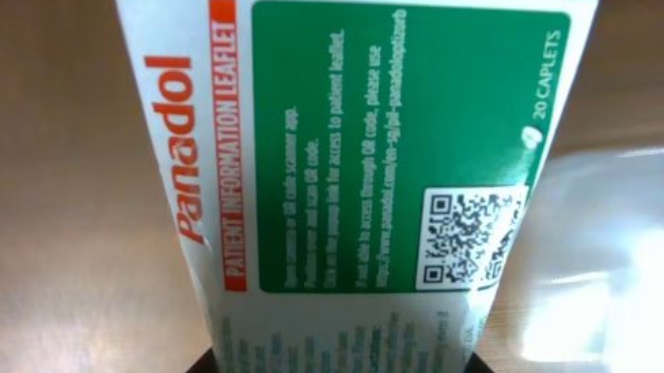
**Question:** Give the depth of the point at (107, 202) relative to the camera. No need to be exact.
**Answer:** 0.19 m, roughly.

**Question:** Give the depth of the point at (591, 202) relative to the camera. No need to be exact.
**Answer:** 0.20 m, roughly.

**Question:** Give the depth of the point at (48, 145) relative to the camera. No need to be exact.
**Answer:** 0.19 m, roughly.

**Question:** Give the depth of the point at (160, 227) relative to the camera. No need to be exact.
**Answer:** 0.20 m, roughly.

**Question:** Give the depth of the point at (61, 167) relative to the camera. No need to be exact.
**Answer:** 0.19 m, roughly.

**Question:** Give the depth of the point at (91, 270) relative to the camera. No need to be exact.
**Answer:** 0.20 m, roughly.

